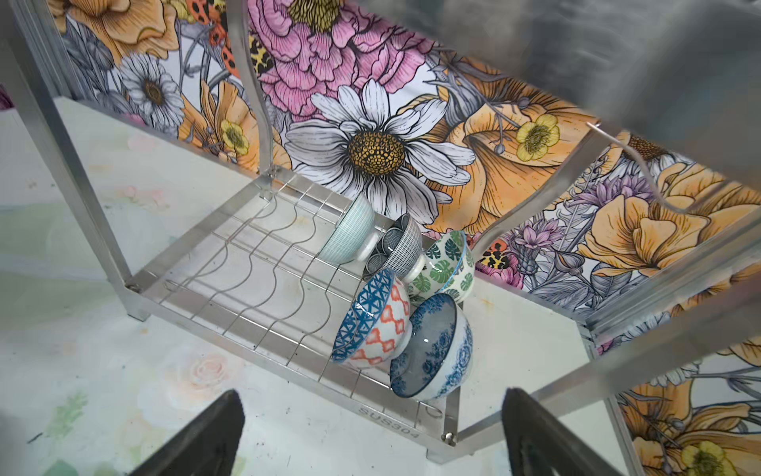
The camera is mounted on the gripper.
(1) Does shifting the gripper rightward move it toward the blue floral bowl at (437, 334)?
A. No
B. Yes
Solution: B
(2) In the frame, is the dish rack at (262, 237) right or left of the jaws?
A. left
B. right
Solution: A
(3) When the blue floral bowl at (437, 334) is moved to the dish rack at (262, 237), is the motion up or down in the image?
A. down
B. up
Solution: B
